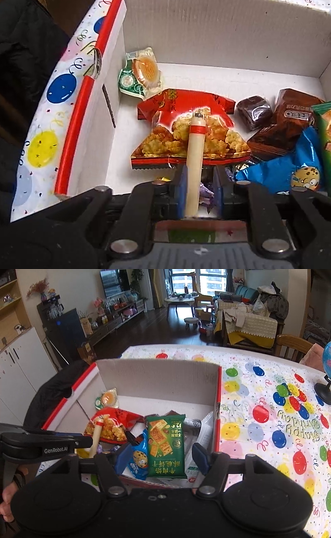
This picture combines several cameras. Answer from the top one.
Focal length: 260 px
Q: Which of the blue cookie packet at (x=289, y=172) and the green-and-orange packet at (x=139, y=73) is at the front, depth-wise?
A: The blue cookie packet
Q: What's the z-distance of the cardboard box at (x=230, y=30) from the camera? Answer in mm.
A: 273 millimetres
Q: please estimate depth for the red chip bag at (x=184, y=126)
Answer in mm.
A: 208 millimetres
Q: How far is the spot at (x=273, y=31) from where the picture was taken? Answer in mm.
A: 266 millimetres
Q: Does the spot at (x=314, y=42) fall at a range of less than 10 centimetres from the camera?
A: Nope
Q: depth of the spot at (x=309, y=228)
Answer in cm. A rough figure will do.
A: 7 centimetres
